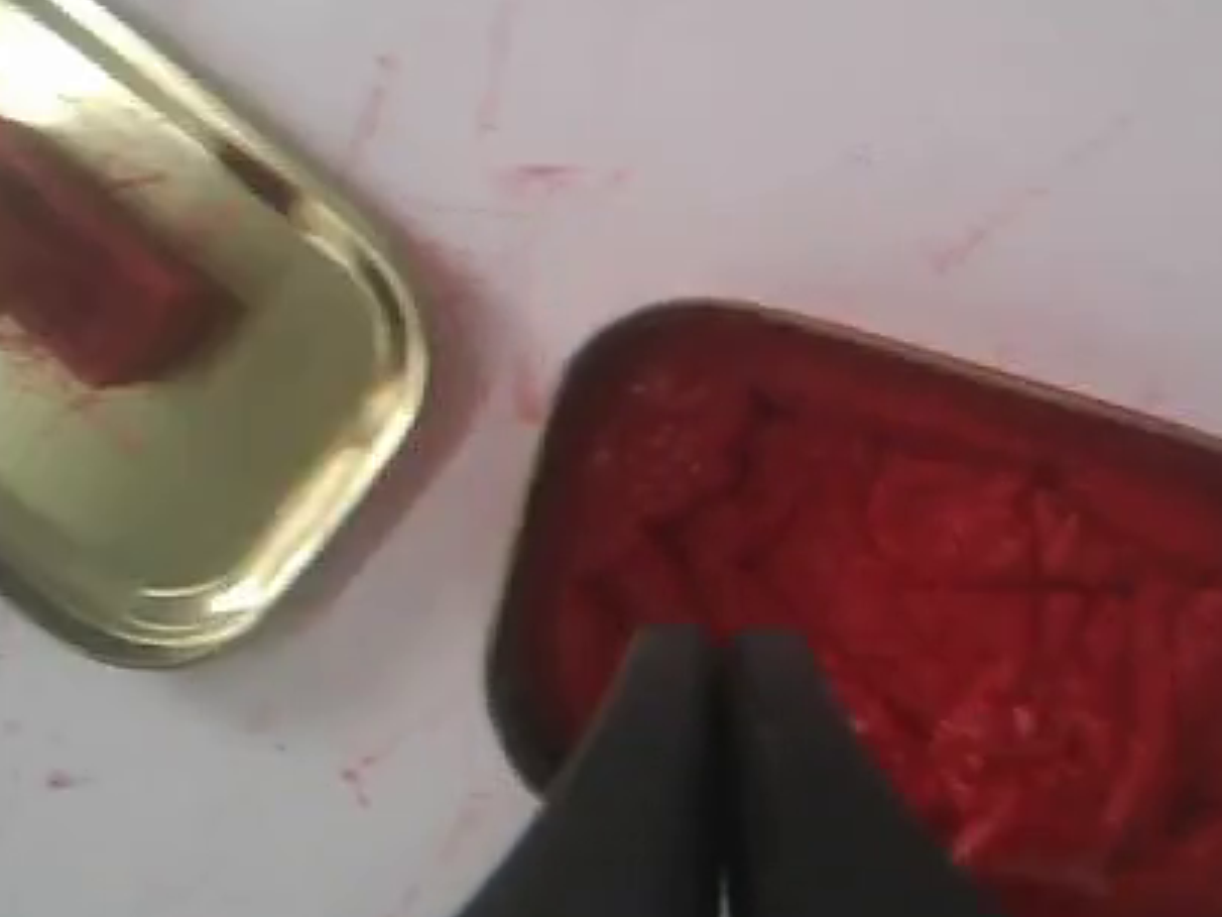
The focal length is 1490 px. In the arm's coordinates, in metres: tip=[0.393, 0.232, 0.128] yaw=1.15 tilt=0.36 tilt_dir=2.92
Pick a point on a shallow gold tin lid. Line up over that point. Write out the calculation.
Shallow gold tin lid: at (149, 516)
Spot straight below the gripper: (740, 617)
Offset right in the image ≈ -0.099 m
Offset up in the image ≈ 0.013 m
Image right, in the arm's axes = (cos(yaw), sin(yaw)) = (cos(1.15), sin(1.15)) = (0.408, 0.913)
Image up, in the arm's axes = (-sin(yaw), cos(yaw)) = (-0.913, 0.408)
Move = offset right * image right + offset up * image up = -0.099 * (0.408, 0.913) + 0.013 * (-0.913, 0.408) = (-0.052, -0.085) m
New position = tip + move = (0.393, 0.232) + (-0.052, -0.085) = (0.341, 0.147) m
Length of the move = sqrt((-0.052)^2 + (-0.085)^2) = 0.100 m
Already lined up (within 0.02 m)? 0.100 >= 0.02, so no
